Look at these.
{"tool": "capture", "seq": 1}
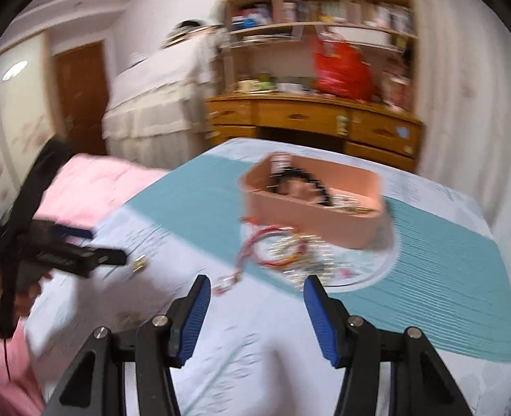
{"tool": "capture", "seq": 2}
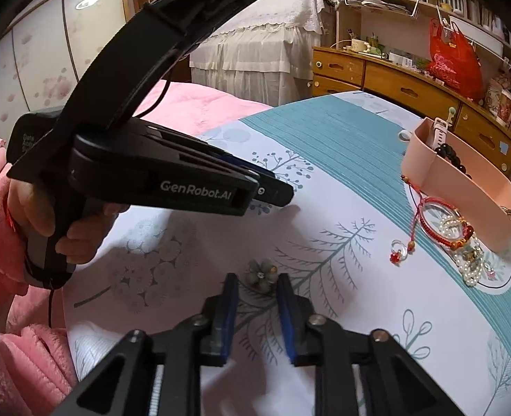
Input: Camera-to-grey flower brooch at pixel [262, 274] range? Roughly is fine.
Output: 5 inches
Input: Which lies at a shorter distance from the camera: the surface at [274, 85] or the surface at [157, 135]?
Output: the surface at [157, 135]
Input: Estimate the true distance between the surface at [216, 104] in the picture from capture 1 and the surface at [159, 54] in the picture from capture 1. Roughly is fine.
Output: 35 inches
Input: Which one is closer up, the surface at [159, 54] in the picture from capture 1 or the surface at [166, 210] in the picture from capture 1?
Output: the surface at [166, 210] in the picture from capture 1
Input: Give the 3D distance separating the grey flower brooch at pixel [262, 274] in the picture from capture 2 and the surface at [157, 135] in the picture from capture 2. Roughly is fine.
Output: 4 inches
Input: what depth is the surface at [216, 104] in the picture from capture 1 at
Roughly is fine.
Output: 45 inches
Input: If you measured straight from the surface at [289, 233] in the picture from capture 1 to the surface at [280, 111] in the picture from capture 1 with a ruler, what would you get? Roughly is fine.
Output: 36 inches
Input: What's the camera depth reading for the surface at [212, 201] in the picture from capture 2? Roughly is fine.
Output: 4 inches
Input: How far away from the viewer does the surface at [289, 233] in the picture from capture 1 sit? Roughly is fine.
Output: 10 inches
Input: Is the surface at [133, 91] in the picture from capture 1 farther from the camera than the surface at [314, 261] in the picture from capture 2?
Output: yes
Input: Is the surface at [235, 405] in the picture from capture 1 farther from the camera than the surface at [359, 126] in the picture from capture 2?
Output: no
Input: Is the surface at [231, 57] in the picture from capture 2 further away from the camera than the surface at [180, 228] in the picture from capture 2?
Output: yes
